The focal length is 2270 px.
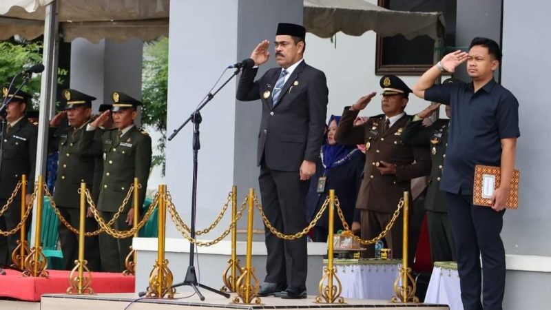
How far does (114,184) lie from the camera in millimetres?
21516

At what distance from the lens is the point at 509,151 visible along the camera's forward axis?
13.8 meters

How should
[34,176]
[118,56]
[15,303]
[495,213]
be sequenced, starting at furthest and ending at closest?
[118,56], [34,176], [15,303], [495,213]

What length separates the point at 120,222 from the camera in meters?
21.3

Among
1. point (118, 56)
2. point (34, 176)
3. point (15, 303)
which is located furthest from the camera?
point (118, 56)

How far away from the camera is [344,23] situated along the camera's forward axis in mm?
24844

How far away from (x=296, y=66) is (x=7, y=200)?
8.97 metres

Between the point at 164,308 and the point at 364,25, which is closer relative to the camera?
the point at 164,308

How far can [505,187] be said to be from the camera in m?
13.7

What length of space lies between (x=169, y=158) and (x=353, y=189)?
3843 millimetres

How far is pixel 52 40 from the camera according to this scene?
2178 centimetres

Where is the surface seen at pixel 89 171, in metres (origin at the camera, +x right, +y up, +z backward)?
(-1.89, -0.17, -23.06)

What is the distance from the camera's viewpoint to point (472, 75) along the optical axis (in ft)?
46.2

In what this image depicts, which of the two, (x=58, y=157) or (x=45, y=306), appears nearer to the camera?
(x=45, y=306)

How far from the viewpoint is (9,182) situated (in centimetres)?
2362

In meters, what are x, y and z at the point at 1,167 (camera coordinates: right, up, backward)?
(-2.83, -0.13, -23.48)

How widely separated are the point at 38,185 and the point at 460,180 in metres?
5.17

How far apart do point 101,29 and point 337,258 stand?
8.29 meters

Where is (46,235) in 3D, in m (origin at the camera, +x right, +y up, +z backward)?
(-2.52, -0.89, -24.94)

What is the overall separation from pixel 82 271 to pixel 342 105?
12483 millimetres

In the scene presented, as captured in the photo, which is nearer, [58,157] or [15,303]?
[15,303]

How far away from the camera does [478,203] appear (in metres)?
13.8

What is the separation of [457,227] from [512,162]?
724 mm
